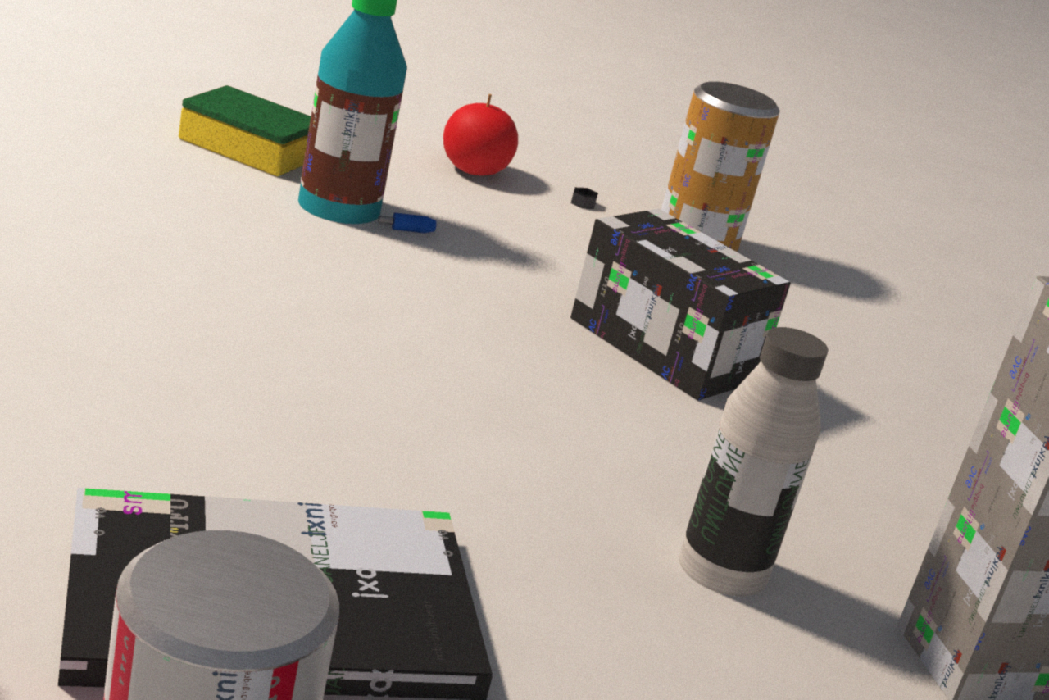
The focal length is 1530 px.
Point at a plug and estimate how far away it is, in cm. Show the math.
Location: (409, 222)
Endpoints: (378, 219), (435, 226)
Size in pixels = sqrt((435 - 378)^2 + (226 - 219)^2) = 57 px
Physical size ≈ 4.1 cm
Distance from the camera = focal length * physical size / size in pixels = 1530 * 4.1 / 57 = 110.1 cm
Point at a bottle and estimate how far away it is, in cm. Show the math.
Location: (354, 117)
Endpoints: (313, 102), (397, 116)
Size in pixels = sqrt((397 - 313)^2 + (116 - 102)^2) = 85 px
Physical size ≈ 5.8 cm
Distance from the camera = focal length * physical size / size in pixels = 1530 * 5.8 / 85 = 104.4 cm
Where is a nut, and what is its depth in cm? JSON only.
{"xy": [584, 197], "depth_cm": 120.4}
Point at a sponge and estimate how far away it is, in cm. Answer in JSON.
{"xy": [246, 129], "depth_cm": 112.7}
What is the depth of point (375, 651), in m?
0.650
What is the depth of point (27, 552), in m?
0.681
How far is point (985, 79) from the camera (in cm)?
190.6
